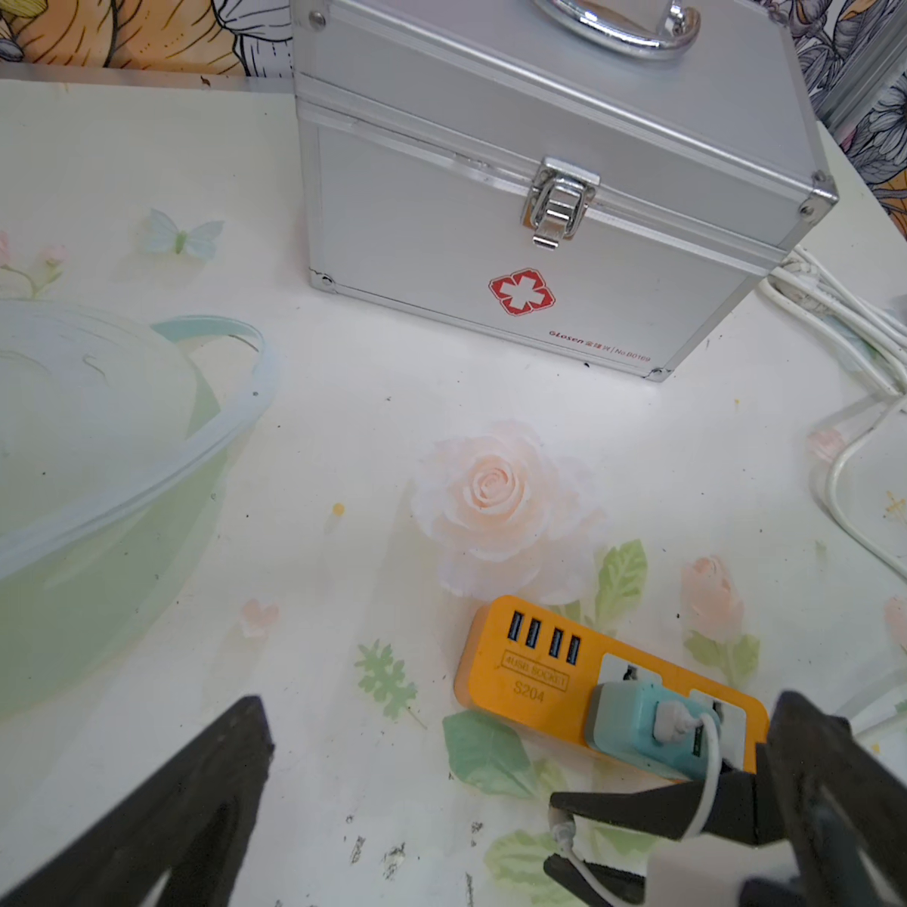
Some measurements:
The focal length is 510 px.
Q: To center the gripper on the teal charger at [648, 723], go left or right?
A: Right.
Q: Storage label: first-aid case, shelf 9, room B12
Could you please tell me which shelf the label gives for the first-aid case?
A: Shelf 9
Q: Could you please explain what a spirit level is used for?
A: A spirit level is used to check whether a surface is perfectly horizontal or vertical.
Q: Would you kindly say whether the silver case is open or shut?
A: The silver case is shut.
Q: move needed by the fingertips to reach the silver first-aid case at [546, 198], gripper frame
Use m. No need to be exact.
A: Right by 0.01 m, up by 0.07 m and forward by 0.21 m.
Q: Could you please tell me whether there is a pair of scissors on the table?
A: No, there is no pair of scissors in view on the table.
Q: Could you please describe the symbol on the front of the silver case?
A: It is a white cross-like shape on a red background.
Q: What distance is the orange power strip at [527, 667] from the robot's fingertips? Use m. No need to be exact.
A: Approximately 0.16 m.
